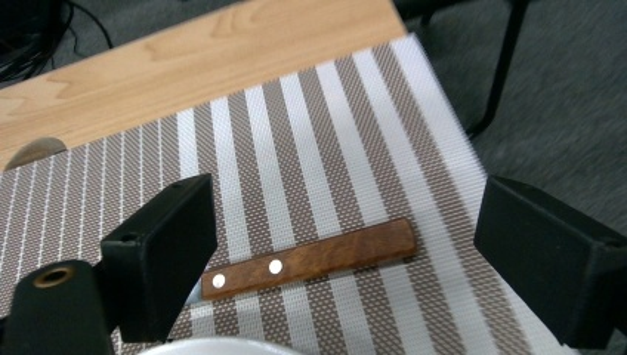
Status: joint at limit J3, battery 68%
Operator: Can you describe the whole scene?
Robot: A brown-and-white striped placemat covers much of a light wood table, and a utensil with a riveted wooden handle rests on it. Black gripper fingers reach in from the left and right, and the edge of a white rounded object shows at the bottom. Beyond the table are a dark grey floor, some black cables and a thin black leg or frame.
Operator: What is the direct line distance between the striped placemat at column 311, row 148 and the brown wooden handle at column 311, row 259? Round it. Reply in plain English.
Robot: Somewhere around 6 centimetres.
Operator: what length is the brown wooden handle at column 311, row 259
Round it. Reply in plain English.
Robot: I'd say 10 centimetres.
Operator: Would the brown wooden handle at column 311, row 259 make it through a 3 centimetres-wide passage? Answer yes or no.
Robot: Yes
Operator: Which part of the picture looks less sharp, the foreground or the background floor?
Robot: The background floor
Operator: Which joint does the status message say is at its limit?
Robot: The joint at its limit is J3.
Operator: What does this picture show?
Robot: A wooden-handled utensil lies on a striped placemat on a table, with black gripper fingers at either side of the view.
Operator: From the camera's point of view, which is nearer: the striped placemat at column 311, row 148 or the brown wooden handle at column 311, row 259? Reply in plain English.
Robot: The closer one is the brown wooden handle.
